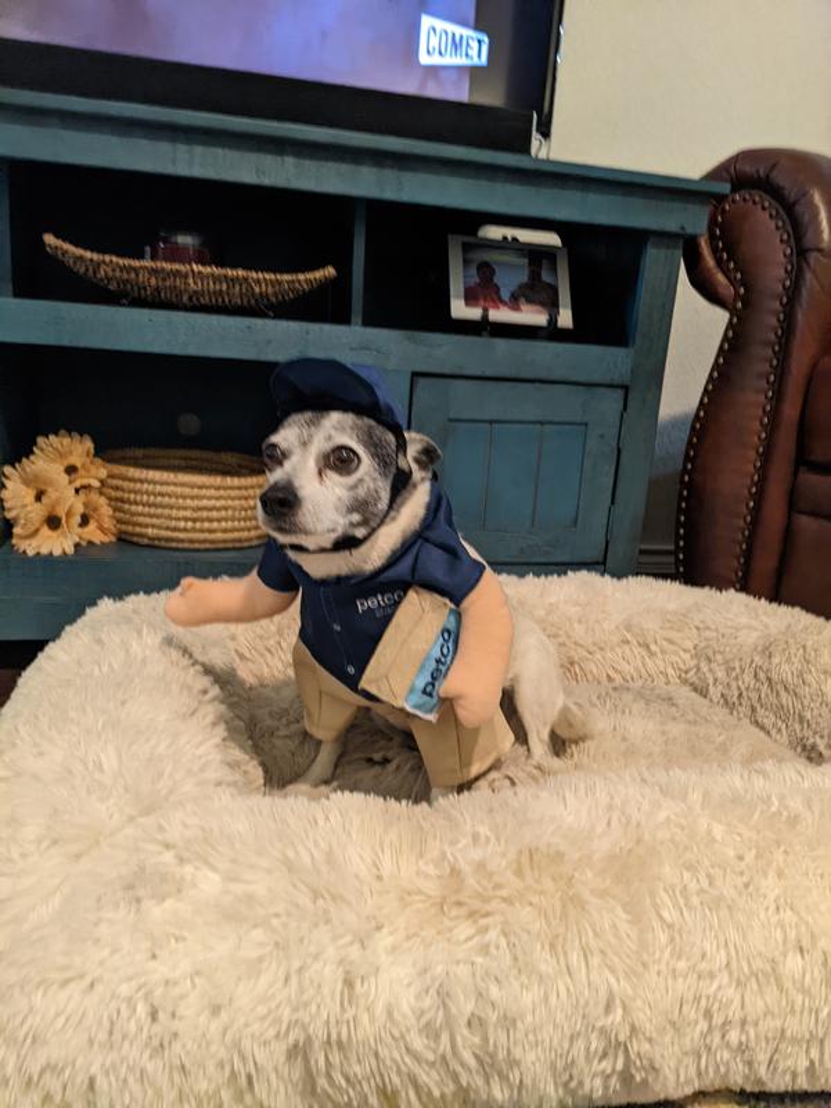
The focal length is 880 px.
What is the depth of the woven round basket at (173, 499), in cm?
133.3
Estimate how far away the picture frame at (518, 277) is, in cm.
143.4
